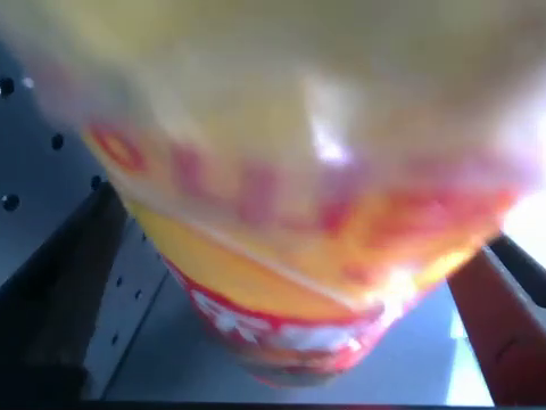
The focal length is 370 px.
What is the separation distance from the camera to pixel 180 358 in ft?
0.622

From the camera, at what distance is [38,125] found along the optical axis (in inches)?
4.48

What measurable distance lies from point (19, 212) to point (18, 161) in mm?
17

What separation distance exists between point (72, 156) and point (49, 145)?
1.0 centimetres

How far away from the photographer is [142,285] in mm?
190

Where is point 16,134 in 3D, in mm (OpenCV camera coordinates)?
(-78, -21, 109)

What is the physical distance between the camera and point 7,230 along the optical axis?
0.113m

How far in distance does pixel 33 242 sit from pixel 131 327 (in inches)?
3.26

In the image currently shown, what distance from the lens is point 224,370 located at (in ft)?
0.625

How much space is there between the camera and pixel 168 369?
0.612 ft

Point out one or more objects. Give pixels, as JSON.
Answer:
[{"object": "can", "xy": [302, 228]}]

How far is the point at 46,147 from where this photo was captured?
119 millimetres

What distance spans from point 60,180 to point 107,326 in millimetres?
78

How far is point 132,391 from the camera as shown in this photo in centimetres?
18.0

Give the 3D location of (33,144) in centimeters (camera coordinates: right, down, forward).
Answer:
(-7.7, -2.0, 11.5)
